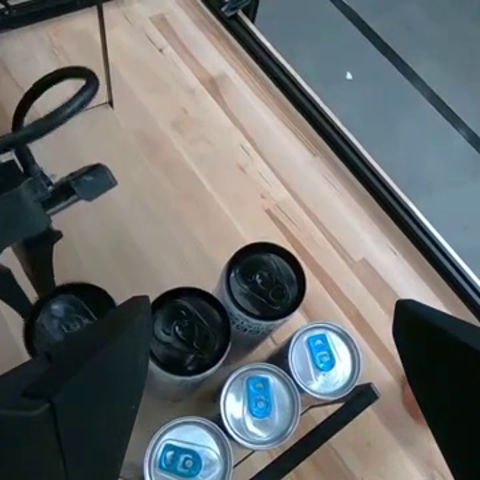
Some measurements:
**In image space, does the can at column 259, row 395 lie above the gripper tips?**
No.

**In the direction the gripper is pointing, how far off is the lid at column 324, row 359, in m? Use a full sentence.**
The remaining forward travel before the fingers are even with the lid at column 324, row 359 is 0.147 m.

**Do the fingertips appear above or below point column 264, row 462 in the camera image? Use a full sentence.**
In the camera image, the fingertips are above point column 264, row 462.

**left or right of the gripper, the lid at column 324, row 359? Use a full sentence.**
Relative to the gripper, the lid at column 324, row 359 is on the right.

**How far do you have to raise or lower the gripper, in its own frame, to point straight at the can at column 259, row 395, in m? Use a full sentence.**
The gripper's vertical error to the can at column 259, row 395, expressed in its own frame, is 0.131 m down.

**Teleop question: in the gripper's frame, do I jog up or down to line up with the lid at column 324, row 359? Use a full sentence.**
To aim directly at the lid at column 324, row 359, the end effector must shift, in its own frame, down.

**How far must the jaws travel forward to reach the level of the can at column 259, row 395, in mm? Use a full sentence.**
The along-axis distance from the fingertips to the can at column 259, row 395 works out to 124 mm.

